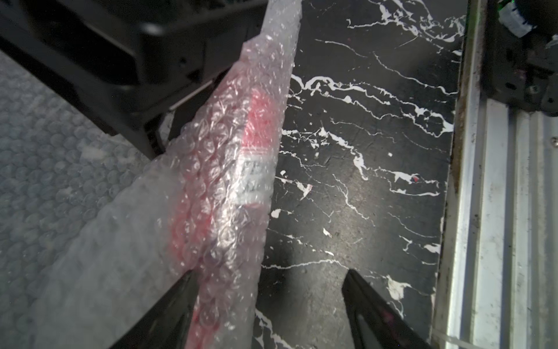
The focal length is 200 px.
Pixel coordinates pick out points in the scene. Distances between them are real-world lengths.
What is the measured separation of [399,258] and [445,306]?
0.145ft

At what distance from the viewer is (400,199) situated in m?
0.163

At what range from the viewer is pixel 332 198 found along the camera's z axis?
159 millimetres

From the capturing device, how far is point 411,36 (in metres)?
0.205

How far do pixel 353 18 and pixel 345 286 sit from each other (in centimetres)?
23.6

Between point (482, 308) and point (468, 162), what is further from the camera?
point (468, 162)

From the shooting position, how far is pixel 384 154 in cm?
17.2

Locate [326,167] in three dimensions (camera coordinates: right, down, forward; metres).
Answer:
(0.045, -0.003, 0.165)

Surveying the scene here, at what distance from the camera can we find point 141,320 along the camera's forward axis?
0.208 ft

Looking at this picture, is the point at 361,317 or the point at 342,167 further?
the point at 342,167

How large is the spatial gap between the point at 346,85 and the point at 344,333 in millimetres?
190

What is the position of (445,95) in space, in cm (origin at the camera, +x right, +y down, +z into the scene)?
(17.0, -6.8, 19.1)

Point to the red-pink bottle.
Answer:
(256, 126)

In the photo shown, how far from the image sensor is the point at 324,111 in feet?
0.581

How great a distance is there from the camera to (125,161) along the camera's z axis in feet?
0.508

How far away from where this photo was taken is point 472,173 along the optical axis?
0.173m

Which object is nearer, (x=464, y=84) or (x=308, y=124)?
(x=308, y=124)

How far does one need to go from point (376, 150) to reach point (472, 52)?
6.18 inches
